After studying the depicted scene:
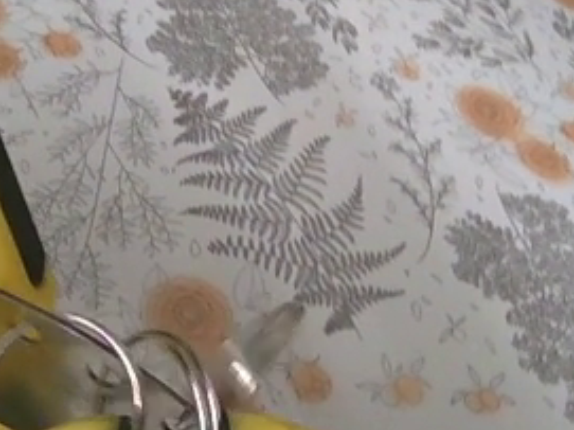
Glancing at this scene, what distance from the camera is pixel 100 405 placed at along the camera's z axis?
118 millimetres

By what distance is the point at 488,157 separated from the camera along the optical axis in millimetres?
481

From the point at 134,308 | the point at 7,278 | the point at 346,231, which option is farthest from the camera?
the point at 346,231

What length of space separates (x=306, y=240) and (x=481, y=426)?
0.11 metres

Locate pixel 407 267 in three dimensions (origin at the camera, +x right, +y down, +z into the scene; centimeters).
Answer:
(5.7, 2.5, 41.6)

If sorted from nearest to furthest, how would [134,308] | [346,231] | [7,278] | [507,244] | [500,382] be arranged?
[7,278] → [134,308] → [500,382] → [346,231] → [507,244]

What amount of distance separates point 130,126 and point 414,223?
0.15 m

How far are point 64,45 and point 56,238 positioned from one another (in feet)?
0.42

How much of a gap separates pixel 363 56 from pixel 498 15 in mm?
121

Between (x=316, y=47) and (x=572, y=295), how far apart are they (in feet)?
0.64

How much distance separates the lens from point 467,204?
453 millimetres

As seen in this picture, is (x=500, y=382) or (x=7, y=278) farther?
(x=500, y=382)

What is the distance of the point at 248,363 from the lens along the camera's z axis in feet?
1.18

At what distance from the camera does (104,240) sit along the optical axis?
0.37 m

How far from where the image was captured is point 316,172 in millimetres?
436

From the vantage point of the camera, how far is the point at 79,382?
4.61 inches

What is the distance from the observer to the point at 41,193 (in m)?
0.38

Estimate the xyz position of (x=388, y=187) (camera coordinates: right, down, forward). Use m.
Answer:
(0.052, -0.015, 0.444)

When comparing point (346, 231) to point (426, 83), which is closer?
point (346, 231)

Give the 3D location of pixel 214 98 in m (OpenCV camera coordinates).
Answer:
(-0.040, -0.063, 0.447)

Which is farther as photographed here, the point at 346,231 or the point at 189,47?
the point at 189,47

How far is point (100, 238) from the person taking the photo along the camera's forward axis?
37.2 cm
